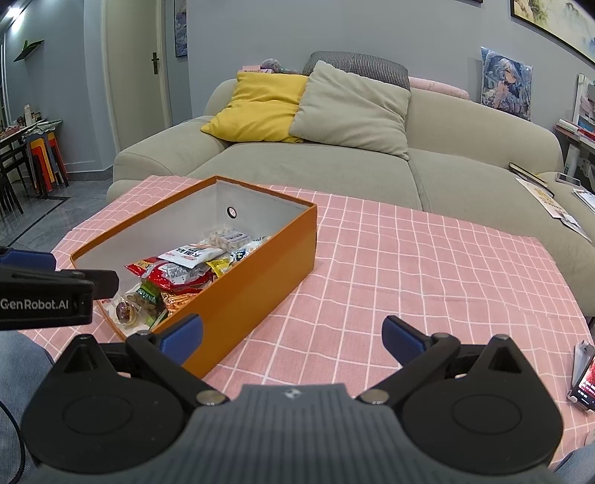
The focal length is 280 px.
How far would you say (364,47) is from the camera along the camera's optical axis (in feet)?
3.577

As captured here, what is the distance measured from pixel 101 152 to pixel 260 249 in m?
2.351

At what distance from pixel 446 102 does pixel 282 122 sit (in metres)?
0.792

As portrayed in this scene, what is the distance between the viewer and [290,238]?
13.77 inches

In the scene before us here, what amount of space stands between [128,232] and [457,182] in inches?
35.28

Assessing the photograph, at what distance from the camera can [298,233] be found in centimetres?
36.5

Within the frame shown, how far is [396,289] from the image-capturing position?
0.409 meters

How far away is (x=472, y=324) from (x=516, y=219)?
491 mm

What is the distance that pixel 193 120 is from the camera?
1.139 m

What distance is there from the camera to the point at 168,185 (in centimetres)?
72.3

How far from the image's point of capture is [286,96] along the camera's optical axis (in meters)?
1.021

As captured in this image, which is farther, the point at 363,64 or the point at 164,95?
the point at 164,95

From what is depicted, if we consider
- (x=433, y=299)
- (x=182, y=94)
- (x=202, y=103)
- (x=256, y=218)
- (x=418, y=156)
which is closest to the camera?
(x=433, y=299)

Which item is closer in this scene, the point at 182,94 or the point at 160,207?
the point at 160,207

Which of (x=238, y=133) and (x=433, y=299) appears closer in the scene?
(x=433, y=299)

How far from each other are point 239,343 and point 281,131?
85.5cm

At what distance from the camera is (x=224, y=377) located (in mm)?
294

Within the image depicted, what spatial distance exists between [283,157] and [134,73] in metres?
2.233

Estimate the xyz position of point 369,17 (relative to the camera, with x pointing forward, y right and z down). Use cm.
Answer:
(98.2, 37.2, -116.9)

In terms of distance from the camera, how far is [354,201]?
631mm

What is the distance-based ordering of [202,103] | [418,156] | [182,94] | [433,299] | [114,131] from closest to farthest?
[433,299], [418,156], [202,103], [114,131], [182,94]

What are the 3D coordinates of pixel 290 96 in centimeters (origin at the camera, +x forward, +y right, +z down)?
(101.9, -1.7, -64.0)

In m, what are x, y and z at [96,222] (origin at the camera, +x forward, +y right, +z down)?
(0.561, -0.491, -0.072)
